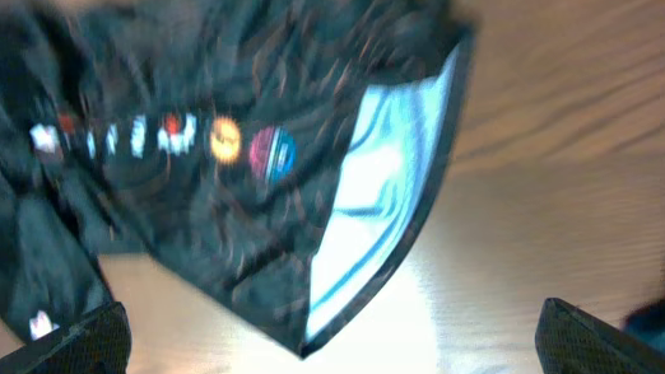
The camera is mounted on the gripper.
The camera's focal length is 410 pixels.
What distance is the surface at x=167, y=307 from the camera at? 447 millimeters
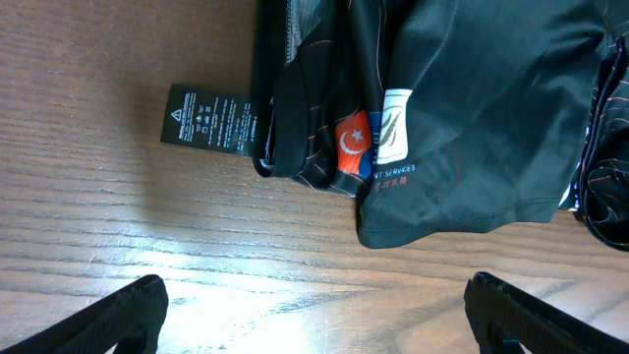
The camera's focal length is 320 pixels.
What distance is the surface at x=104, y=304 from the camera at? 71 millimeters
